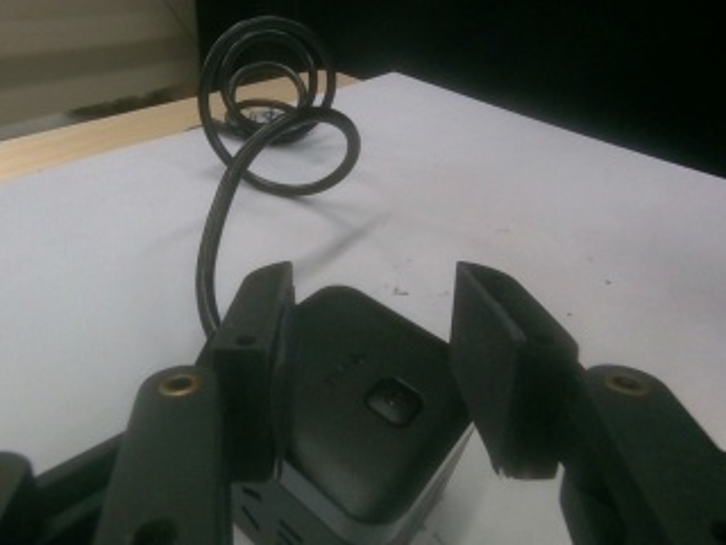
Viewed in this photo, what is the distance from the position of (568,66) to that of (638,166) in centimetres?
30.1

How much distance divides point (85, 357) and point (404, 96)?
398 millimetres

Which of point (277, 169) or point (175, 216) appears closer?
point (175, 216)

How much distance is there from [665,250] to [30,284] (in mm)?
359

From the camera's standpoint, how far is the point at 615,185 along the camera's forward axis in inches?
15.53

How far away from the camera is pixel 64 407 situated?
16.8cm

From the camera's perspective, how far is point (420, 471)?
4.34 inches

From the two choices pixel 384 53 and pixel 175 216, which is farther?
pixel 384 53

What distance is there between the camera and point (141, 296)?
8.58 inches

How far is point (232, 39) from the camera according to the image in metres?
0.300

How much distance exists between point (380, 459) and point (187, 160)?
0.902 feet

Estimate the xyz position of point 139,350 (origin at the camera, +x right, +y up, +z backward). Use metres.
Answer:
(-0.091, -0.032, -0.193)

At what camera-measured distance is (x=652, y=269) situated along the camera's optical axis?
30.5 cm

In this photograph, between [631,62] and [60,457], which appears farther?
[631,62]

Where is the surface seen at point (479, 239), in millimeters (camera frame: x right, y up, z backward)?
(69, 20, -302)

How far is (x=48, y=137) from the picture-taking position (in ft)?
1.203

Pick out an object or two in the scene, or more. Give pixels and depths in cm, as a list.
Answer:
- black cube-shaped power strip [361, 398]: 12.3 cm

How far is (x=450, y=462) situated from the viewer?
5.00 inches
